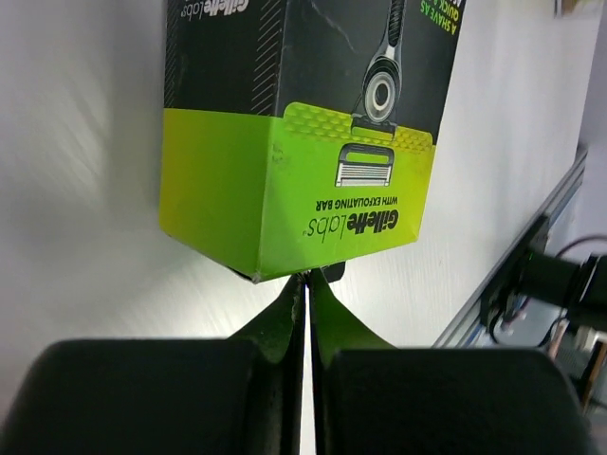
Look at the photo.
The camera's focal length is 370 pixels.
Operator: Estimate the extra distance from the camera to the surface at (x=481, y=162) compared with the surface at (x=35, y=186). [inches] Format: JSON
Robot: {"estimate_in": 9}
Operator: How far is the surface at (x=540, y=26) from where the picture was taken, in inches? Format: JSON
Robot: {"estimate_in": 14}
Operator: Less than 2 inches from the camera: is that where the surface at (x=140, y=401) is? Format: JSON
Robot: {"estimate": true}
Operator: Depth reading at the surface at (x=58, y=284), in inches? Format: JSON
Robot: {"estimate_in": 5}
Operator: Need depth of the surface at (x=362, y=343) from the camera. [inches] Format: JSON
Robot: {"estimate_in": 3}
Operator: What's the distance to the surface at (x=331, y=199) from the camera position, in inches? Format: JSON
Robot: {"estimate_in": 5}
